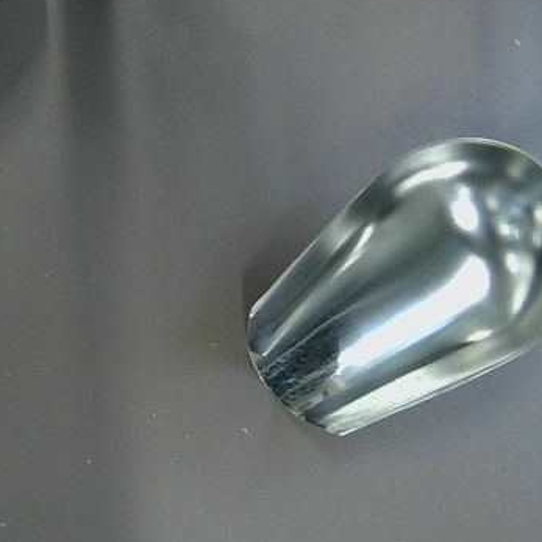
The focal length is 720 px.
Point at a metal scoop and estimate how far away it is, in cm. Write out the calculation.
Position in the image: (414, 303)
Opposite edges: (439, 142), (535, 343)
Apparent size = sqrt((535 - 439)**2 + (343 - 142)**2) = 223 px
True size ~ 9.8 cm
Depth = focal length * true size / apparent size = 720 * 9.8 / 223 = 31.6 cm
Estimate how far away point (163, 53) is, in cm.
34.8
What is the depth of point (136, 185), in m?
0.35
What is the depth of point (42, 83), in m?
0.35
